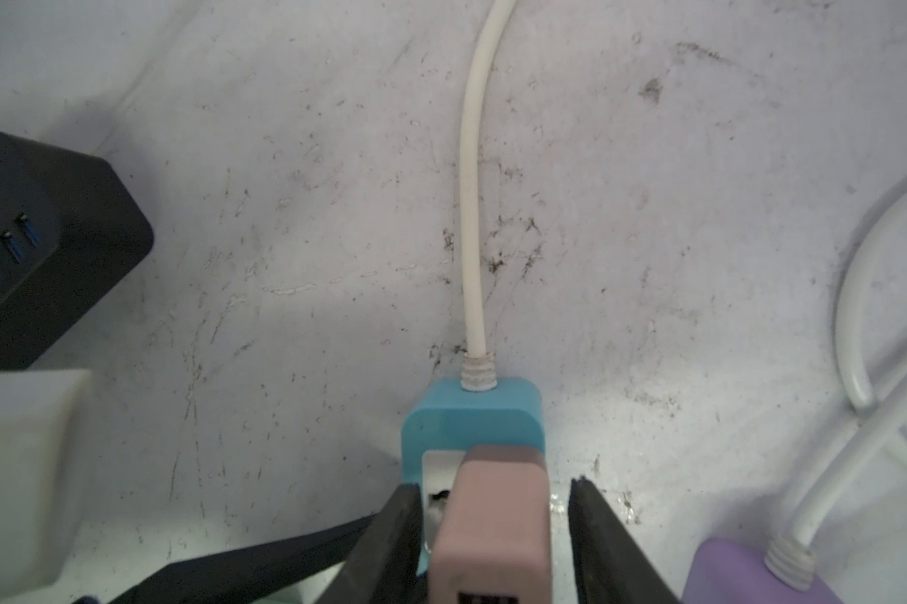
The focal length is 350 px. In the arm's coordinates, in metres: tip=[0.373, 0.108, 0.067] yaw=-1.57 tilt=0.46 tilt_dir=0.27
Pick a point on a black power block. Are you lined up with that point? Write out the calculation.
Black power block: pixel (77, 238)
Spot straight below the gripper: (485, 500)
Offset right in the picture ~ -0.158 m
Offset up in the picture ~ 0.071 m
Picture right, in the arm's axes = (cos(yaw), sin(yaw)) = (cos(-1.57), sin(-1.57)) = (0.001, -1.000)
Picture up, in the arm's axes = (-sin(yaw), cos(yaw)) = (1.000, 0.001)
Move = offset right * picture right + offset up * picture up = -0.158 * (0.001, -1.000) + 0.071 * (1.000, 0.001) = (0.071, 0.158) m
Target = tip + move = (0.373, 0.108) + (0.071, 0.158) = (0.444, 0.266) m
Length of the move = sqrt(0.071**2 + 0.158**2) = 0.173 m
Lined up (within 0.02 m)? 0.173 >= 0.02, so no
